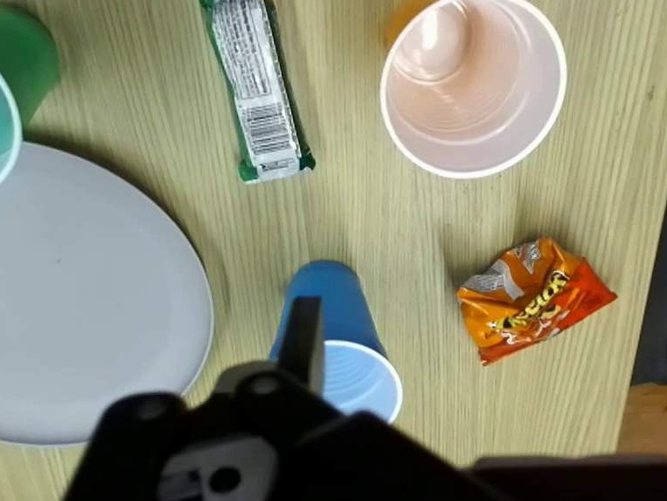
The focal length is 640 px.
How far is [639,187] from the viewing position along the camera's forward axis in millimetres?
478

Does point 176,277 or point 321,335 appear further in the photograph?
point 176,277

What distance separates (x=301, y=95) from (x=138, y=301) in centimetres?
20.2

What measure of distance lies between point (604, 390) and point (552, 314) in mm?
152

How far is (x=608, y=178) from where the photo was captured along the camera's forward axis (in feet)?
1.549

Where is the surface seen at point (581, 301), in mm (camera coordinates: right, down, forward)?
(195, 40, 493)

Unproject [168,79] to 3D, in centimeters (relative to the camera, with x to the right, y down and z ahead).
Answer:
(-10.7, -11.1, 42.8)

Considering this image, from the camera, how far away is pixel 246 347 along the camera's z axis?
1.748 ft

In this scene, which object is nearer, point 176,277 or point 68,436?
point 176,277

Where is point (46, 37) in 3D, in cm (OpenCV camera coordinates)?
(-17.3, -12.9, 40.3)

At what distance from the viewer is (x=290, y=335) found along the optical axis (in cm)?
13.8

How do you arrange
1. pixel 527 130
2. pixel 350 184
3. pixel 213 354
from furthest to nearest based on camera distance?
pixel 213 354 → pixel 350 184 → pixel 527 130

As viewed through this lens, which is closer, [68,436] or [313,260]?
[313,260]

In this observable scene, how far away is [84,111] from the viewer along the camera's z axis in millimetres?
438

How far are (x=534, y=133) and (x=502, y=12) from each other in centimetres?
6.6

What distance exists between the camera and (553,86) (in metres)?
0.309

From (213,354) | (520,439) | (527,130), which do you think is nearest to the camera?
(527,130)

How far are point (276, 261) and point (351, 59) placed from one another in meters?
0.162

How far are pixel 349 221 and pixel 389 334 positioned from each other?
0.367 ft

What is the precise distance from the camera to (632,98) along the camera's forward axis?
44.1cm

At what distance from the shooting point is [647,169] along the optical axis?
1.542 ft

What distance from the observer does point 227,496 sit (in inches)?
4.60

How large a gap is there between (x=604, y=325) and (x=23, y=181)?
1.533ft
